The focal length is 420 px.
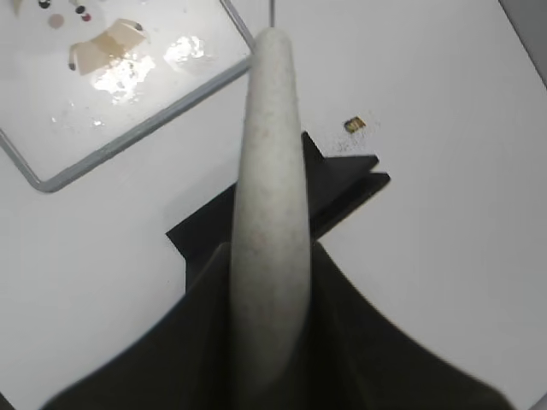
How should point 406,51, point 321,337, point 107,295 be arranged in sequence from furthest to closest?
point 406,51, point 107,295, point 321,337

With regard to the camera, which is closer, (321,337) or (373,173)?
(321,337)

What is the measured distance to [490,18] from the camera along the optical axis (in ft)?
1.395

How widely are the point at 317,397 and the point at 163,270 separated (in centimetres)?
31.3

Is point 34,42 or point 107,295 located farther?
point 107,295

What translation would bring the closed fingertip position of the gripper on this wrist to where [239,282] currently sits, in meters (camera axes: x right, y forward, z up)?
(-0.006, -0.032, 0.006)

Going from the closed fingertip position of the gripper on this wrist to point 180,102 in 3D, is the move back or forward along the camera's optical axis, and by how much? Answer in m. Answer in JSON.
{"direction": "forward", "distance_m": 0.246}

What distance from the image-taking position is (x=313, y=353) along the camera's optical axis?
9.3 centimetres

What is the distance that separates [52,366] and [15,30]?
28.4 centimetres

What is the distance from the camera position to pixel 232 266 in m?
0.093

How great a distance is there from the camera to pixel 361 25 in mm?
398

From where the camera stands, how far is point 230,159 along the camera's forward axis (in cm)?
38.5

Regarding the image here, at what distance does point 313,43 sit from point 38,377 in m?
0.386

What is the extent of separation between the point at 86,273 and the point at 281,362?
331 millimetres

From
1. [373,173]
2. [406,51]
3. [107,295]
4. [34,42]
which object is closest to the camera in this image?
[373,173]

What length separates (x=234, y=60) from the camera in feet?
1.224

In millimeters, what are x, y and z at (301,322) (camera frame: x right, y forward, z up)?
(5, 87, -28)

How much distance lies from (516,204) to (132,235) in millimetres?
392

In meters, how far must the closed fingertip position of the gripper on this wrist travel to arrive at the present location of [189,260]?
0.273

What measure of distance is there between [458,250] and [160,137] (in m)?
0.320

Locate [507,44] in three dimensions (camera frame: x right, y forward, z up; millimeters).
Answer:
(237, 432, 147)

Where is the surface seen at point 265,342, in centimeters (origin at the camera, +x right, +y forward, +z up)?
(-0.2, 8.5, -3.1)

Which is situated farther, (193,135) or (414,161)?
(414,161)

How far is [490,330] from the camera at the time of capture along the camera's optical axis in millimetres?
456

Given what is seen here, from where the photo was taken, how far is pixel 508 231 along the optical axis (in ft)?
1.476

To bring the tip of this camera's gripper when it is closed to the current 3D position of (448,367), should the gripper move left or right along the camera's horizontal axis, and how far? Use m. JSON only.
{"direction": "right", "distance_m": 0.027}

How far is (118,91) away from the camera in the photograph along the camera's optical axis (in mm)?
356
